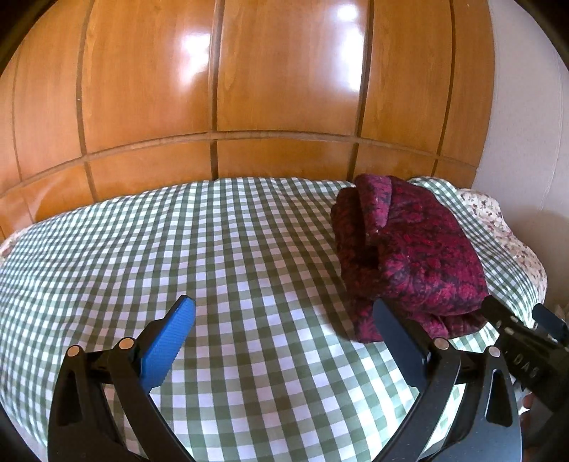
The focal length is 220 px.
Which is the closer of the two, the green-and-white checked cloth @ (x=213, y=249) or the glossy wooden panelled wall @ (x=249, y=89)? green-and-white checked cloth
what depth is pixel (x=101, y=196) at
(Unit: cm) Leave out the unit. 50.2
distance from pixel (x=101, y=196) to the green-and-white checked cloth @ (x=213, y=249)? (Unit: cm) Leave out the unit. 49.7
The glossy wooden panelled wall @ (x=249, y=89) from the dark red patterned garment @ (x=409, y=259), distance? (Unit: cm) Leave out the unit. 52.3
Is pixel (x=225, y=272) nearer the camera than the dark red patterned garment @ (x=409, y=259), or is it the reverse? dark red patterned garment @ (x=409, y=259)
